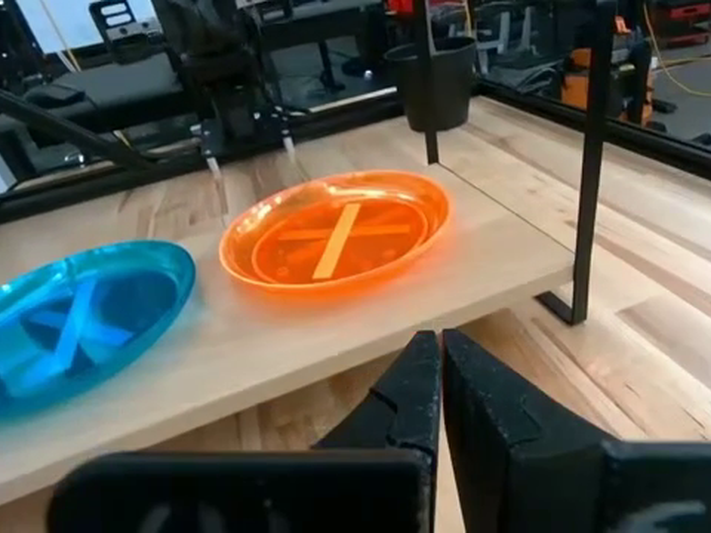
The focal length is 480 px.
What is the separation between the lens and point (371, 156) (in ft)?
1.989

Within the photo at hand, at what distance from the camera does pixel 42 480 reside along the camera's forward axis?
0.222 metres

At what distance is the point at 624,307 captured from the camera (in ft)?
0.950

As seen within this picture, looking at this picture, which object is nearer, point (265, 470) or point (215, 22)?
point (265, 470)

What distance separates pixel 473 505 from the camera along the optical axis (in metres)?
0.077

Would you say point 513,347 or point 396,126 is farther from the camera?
point 396,126

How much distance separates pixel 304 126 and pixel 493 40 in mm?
3222

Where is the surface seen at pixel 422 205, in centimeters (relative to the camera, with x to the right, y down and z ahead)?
(4.8, -4.4, 34.1)

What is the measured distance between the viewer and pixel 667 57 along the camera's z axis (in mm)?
3808

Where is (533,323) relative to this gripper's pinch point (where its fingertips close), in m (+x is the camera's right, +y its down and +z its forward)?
(0.093, 0.017, 0.188)

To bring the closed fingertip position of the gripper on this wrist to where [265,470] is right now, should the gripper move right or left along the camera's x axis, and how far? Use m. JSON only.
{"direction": "left", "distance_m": 0.026}

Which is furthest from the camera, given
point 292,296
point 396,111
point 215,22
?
point 396,111

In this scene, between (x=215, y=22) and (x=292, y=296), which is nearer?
(x=292, y=296)

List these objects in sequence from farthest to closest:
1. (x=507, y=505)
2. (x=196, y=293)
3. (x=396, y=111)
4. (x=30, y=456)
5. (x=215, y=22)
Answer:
(x=396, y=111) > (x=215, y=22) > (x=196, y=293) > (x=30, y=456) > (x=507, y=505)

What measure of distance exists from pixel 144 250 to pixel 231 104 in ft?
1.241

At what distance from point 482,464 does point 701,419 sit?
0.212 m

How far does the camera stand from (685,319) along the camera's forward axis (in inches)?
10.65

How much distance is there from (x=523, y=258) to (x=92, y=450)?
9.39 inches

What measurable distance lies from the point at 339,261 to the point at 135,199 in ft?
1.382

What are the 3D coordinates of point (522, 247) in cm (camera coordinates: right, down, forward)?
(10.1, -1.1, 28.5)

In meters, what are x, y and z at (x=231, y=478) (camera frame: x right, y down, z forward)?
(-0.009, 0.016, 0.036)

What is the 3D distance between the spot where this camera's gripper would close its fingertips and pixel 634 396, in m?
0.184

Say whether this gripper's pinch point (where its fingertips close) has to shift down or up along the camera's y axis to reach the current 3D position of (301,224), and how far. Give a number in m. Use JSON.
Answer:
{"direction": "up", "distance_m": 0.051}

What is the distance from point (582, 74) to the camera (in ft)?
7.685

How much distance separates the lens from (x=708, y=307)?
27.4cm

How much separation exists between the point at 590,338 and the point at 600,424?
0.062 m

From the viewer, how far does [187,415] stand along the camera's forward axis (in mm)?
232
